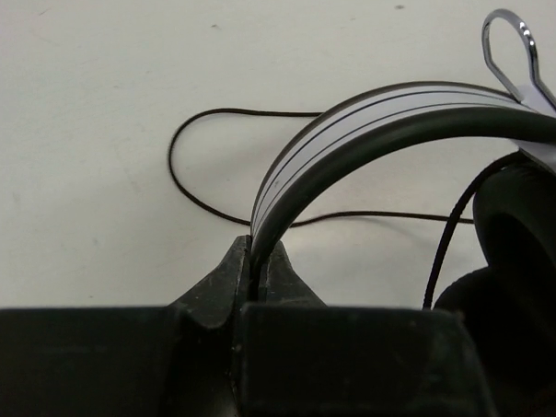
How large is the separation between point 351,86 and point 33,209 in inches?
13.46

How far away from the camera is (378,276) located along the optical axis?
339mm

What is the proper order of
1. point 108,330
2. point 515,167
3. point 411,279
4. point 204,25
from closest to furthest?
1. point 108,330
2. point 515,167
3. point 411,279
4. point 204,25

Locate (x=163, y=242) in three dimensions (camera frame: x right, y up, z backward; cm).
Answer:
(-10.9, -3.2, -34.3)

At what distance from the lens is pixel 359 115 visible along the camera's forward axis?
0.114m

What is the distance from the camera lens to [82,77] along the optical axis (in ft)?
1.232

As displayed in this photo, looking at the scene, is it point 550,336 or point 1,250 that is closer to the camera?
point 550,336

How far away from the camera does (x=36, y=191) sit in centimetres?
35.1

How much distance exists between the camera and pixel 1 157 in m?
0.357

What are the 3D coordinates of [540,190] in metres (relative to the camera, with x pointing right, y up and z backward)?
(0.093, 0.007, -0.127)

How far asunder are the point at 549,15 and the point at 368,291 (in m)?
0.366

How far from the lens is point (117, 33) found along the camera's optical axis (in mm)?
386

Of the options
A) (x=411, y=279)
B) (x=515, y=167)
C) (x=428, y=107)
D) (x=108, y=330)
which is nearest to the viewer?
(x=108, y=330)

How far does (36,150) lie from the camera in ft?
1.178

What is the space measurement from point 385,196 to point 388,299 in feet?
0.322

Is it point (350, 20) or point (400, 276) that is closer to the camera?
point (400, 276)

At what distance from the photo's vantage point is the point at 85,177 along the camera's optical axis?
1.162 feet

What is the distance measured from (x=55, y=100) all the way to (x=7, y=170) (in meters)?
0.085

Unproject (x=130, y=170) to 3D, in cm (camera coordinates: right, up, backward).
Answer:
(-14.7, 3.7, -35.6)

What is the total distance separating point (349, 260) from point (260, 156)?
0.437 feet

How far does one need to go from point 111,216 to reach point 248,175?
138mm

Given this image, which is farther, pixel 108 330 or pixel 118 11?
pixel 118 11

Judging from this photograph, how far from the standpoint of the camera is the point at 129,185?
13.90 inches
